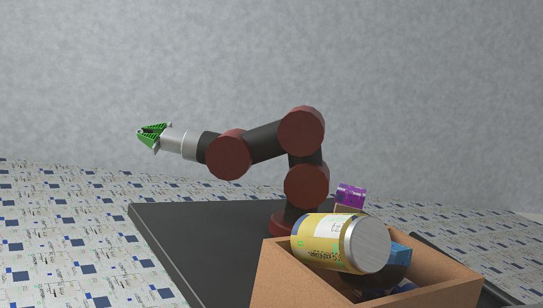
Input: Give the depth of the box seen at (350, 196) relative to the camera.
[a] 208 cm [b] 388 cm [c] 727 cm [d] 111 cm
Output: [d]
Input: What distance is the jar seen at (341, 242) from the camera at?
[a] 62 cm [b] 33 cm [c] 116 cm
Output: [a]
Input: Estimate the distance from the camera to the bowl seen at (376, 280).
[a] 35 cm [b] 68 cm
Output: [b]
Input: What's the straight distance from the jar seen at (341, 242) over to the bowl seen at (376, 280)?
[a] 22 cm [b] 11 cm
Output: [b]
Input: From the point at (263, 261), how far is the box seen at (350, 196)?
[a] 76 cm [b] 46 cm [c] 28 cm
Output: [b]
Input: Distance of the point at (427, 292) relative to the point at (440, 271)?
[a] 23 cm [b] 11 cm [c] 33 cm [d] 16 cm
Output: [d]
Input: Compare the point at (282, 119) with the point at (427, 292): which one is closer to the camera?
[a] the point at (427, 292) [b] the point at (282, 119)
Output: [a]
